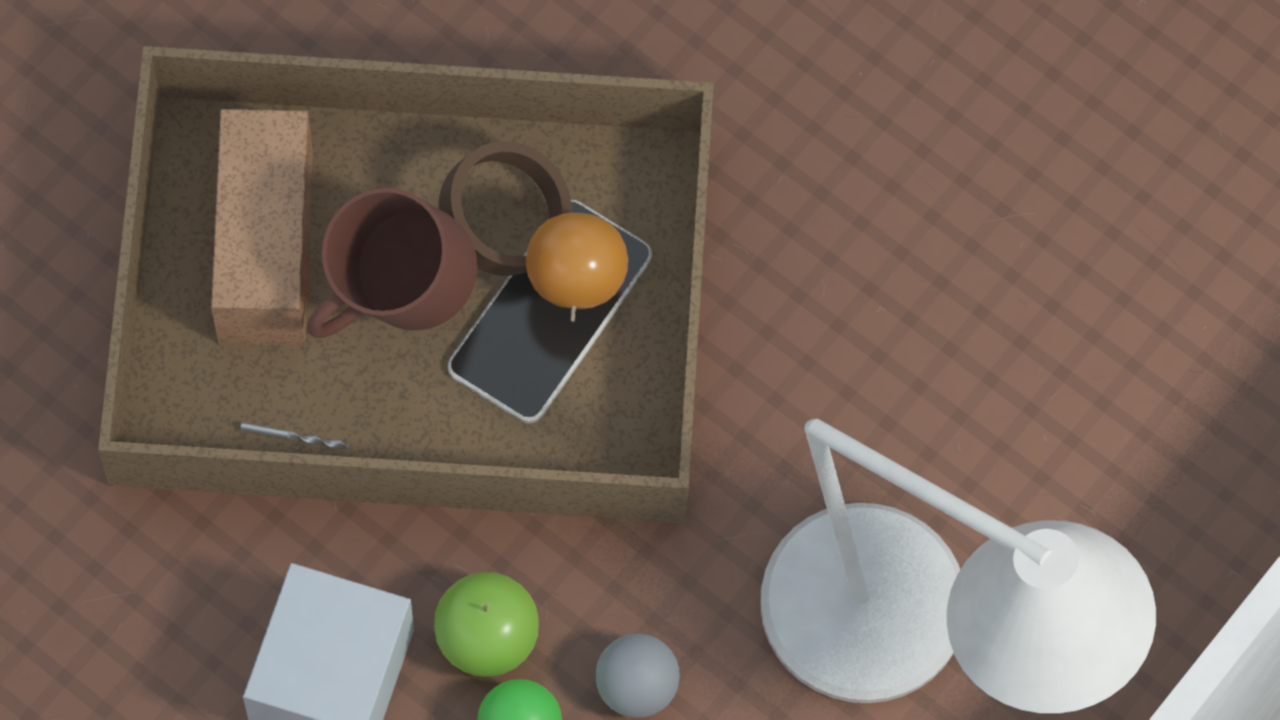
What's the camera depth reading for the ball at (637,675) (cm)? Leave out the unit. -> 298
How far away from the viewer does the mug at (394,263) sit (cm)? Leave out the unit. -> 309
how far away is the phone at (536,338) from the camera in this shot
Answer in cm. Leave out the unit. -> 311
How far is the spot at (1249,719) from me, looking through this camera (cm)? Leave out the unit. -> 340
Let me know whether the spot at (975,439) is farther from the camera than 600 centimetres. -> No
Could you tell me how far apart the mug at (394,263) and the ball at (637,675) really are (cm)? Leave out the unit. -> 34
what is distance between the phone at (536,338) and the spot at (187,703)
Answer in cm. Leave out the unit. -> 35
